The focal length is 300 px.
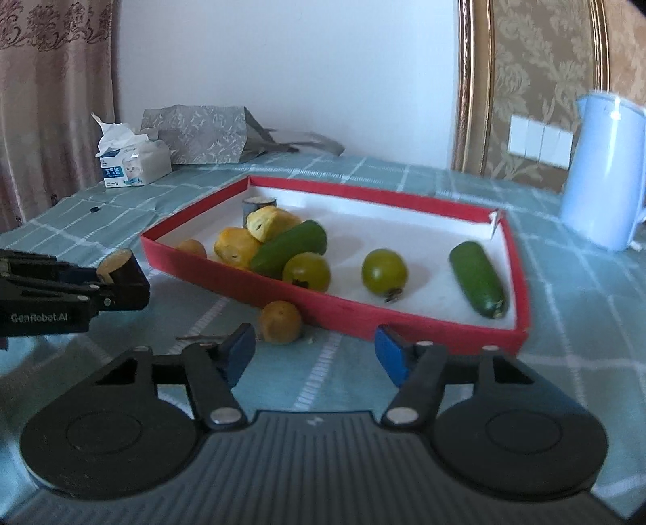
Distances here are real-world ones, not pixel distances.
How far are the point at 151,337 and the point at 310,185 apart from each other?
0.25 meters

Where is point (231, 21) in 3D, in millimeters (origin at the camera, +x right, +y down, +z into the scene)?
(-247, -709, 681)

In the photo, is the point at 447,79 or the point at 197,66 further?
the point at 197,66

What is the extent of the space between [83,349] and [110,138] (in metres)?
0.50

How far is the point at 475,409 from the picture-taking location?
5.4cm

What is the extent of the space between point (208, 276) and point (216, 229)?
11.6 centimetres

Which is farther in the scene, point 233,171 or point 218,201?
point 233,171

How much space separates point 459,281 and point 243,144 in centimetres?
47.7

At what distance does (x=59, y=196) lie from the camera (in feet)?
2.69

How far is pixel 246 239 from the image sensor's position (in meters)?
0.25

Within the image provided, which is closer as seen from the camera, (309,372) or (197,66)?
(309,372)

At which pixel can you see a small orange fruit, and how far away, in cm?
[281,322], 17.3 cm

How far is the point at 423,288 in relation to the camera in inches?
8.98

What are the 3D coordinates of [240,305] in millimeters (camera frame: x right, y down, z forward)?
(-53, 37, 215)

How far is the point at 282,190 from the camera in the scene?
0.37 meters

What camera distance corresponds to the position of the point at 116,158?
0.48m

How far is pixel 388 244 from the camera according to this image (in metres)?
0.29

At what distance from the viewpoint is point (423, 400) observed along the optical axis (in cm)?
6.1
